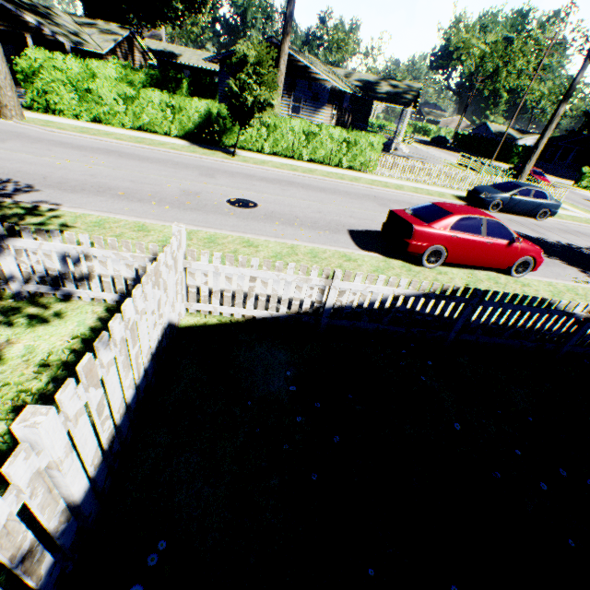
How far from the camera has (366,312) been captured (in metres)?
5.32

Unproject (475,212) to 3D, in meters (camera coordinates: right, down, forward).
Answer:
(5.04, -2.31, 8.25)

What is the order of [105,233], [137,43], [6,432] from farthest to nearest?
[137,43], [105,233], [6,432]

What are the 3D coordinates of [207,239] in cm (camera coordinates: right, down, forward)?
(-222, -142, 752)

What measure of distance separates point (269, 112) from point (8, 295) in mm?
13981

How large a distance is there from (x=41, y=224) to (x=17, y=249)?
116 inches

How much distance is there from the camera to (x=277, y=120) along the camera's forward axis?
1758 cm

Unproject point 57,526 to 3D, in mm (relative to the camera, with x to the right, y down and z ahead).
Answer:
(-1668, 1629, 2072)

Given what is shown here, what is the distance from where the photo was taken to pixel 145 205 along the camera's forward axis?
350 inches

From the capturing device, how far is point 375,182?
1712 cm

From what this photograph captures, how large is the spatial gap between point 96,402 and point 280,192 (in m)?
11.4

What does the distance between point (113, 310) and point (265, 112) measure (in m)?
13.3

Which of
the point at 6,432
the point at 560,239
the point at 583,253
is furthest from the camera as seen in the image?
the point at 560,239

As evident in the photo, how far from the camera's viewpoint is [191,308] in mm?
5066

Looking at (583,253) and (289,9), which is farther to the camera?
(289,9)

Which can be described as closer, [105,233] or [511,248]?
[105,233]

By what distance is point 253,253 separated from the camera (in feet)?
24.0

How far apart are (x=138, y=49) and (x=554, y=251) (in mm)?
40475

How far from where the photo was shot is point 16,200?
7.41 metres

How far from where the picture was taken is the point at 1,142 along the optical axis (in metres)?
11.4

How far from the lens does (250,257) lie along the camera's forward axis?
23.3ft

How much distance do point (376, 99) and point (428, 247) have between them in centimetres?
2919

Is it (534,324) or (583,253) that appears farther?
(583,253)
